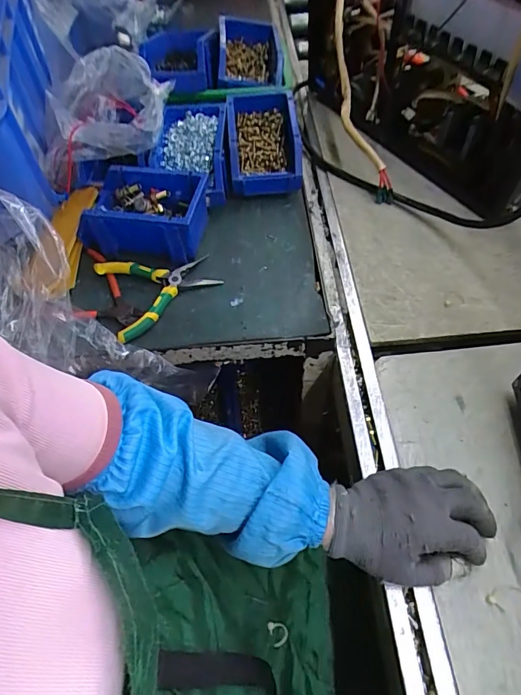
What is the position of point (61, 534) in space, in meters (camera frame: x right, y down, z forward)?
(-0.105, 0.099, 0.228)

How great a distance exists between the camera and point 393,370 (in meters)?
0.496

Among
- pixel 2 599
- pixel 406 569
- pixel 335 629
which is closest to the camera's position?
pixel 2 599

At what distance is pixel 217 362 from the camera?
1.745ft

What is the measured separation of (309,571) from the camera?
19.38 inches

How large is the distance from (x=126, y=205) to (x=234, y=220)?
5.72 inches

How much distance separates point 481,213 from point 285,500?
51.5 centimetres

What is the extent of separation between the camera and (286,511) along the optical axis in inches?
13.89

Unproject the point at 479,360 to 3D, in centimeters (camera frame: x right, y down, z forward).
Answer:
(25.4, 1.5, 49.9)

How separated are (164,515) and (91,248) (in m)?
0.376

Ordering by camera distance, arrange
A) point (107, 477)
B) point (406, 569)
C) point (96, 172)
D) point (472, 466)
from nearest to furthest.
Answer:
1. point (107, 477)
2. point (406, 569)
3. point (472, 466)
4. point (96, 172)

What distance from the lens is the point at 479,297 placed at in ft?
1.791

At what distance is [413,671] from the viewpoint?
350 mm

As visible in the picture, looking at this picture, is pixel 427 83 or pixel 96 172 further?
pixel 427 83

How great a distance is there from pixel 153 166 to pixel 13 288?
9.49 inches

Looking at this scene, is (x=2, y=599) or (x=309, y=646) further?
(x=309, y=646)

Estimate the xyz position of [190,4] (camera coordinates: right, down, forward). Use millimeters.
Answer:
(-171, -841, 1060)

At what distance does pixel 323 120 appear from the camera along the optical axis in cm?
82.4

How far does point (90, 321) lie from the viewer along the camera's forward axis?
1.650ft

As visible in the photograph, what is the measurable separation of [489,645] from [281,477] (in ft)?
0.717

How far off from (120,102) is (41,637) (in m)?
0.646

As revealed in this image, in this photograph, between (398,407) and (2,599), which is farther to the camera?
(398,407)

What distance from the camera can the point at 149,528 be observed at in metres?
0.373
